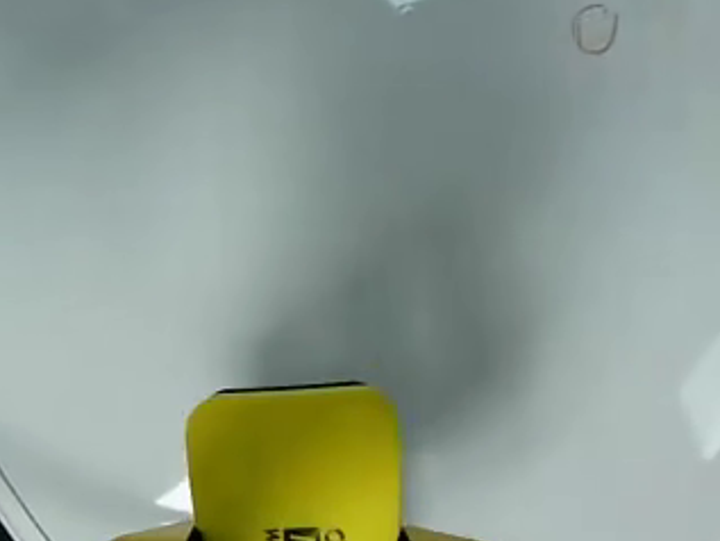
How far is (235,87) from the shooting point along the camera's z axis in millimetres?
178

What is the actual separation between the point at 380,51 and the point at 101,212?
130 millimetres

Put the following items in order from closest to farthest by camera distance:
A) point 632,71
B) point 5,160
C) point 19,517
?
point 19,517
point 5,160
point 632,71

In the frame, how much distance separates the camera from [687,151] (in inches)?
7.77

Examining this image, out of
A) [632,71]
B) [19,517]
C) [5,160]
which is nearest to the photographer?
[19,517]

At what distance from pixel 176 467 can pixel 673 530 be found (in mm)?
229

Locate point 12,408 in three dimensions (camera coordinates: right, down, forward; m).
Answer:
(-0.139, 0.052, 0.149)

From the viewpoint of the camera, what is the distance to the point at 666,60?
206 millimetres

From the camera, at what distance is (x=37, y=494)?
0.475ft

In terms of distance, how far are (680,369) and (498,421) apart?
97 mm

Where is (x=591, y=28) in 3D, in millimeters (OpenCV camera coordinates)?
(120, -125, 202)

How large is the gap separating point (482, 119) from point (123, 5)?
16.9cm

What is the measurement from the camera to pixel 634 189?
19.0 centimetres

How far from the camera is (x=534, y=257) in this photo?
0.589 feet

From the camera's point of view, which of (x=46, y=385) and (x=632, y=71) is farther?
(x=632, y=71)

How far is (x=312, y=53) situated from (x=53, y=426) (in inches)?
7.18

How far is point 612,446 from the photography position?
17.2cm

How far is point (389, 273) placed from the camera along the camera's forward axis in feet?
0.57

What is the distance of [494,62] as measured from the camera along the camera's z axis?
0.627 feet

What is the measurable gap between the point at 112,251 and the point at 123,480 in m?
0.09

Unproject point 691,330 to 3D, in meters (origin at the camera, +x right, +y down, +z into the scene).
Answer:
(0.156, 0.022, 0.184)

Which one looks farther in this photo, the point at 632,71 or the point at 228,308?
the point at 632,71
